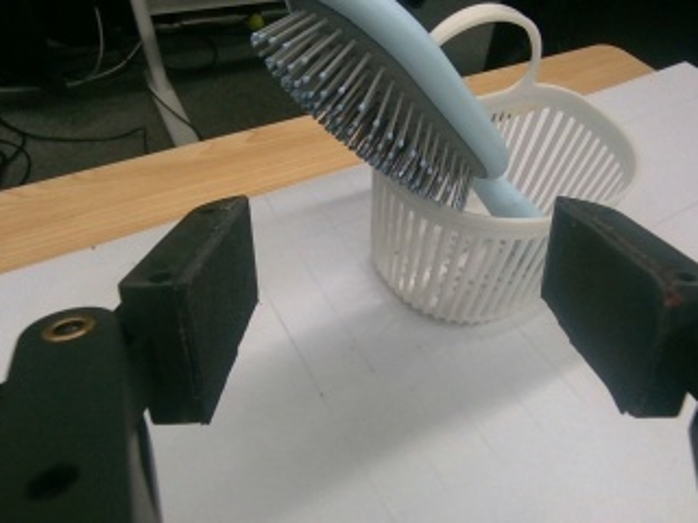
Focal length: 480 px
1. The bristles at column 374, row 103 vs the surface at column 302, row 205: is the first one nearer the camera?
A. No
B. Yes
B
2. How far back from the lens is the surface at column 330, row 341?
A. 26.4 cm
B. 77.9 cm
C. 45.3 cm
A
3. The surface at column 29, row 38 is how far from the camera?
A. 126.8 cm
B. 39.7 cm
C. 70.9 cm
A
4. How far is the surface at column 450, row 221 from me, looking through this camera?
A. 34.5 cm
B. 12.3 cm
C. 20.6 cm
C
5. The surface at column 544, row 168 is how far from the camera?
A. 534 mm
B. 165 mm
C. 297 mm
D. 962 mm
C
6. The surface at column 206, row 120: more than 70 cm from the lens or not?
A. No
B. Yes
B
